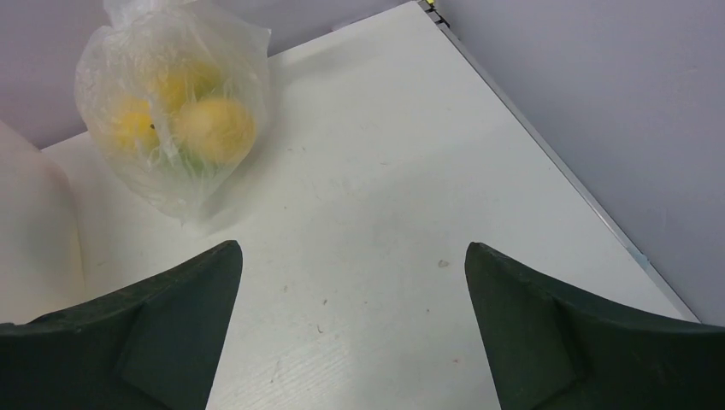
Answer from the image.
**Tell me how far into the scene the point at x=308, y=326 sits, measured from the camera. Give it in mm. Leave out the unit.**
382

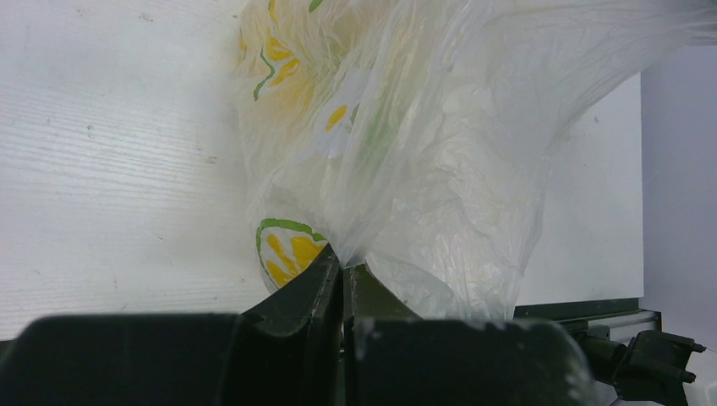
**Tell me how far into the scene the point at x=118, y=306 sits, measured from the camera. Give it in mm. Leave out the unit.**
269

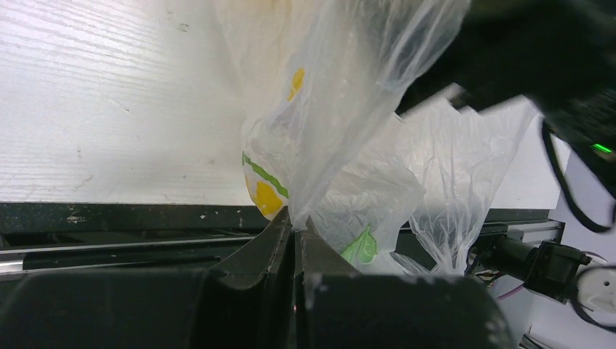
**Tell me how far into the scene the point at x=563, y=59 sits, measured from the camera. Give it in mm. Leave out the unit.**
113

